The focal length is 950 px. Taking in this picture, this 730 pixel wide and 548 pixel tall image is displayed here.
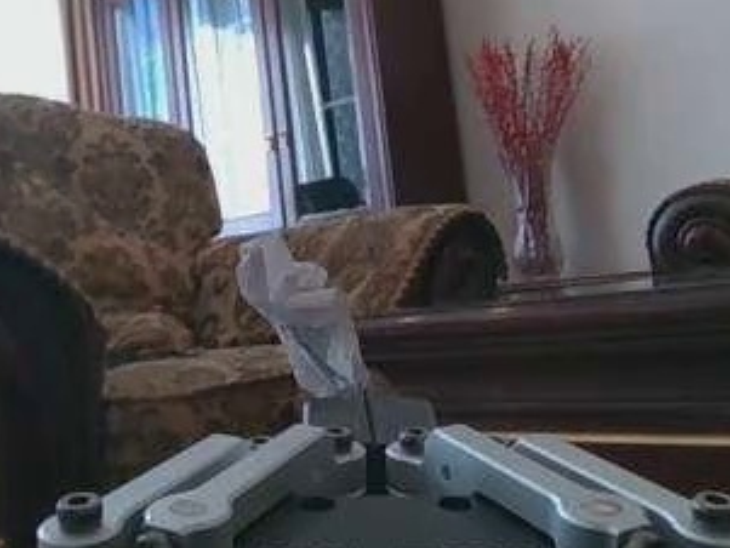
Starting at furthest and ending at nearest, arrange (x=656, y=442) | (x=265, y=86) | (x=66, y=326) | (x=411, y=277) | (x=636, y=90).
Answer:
(x=265, y=86), (x=636, y=90), (x=411, y=277), (x=66, y=326), (x=656, y=442)

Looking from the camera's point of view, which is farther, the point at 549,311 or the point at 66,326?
the point at 66,326

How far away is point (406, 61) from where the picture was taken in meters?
3.016

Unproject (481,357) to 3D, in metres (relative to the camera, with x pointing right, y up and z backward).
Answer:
(0.090, -0.064, -0.756)

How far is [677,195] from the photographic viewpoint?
1836 mm

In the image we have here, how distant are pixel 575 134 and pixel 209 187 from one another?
4.461 ft

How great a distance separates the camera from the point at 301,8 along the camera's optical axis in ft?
10.385

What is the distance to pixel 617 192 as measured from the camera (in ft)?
9.385

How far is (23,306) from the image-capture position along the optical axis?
3.362ft

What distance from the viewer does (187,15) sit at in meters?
3.482

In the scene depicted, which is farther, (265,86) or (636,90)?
(265,86)

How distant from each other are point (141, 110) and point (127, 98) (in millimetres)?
148

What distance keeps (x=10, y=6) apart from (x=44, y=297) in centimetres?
302.4

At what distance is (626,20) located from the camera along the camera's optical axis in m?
2.802

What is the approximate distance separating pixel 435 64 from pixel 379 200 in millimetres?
547

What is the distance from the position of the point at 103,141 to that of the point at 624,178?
1629 mm

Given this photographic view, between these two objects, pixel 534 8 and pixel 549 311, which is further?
pixel 534 8

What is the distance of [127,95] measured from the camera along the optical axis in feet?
12.393

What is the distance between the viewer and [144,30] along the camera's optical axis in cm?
368.4

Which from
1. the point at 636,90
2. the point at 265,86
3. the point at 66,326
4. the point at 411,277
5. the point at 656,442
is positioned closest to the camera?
the point at 656,442

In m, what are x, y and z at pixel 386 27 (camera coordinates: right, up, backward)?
(0.067, 0.783, -2.957)

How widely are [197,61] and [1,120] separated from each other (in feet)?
6.085

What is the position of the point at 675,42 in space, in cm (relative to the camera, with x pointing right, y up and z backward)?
(88.9, 66.9, -271.6)
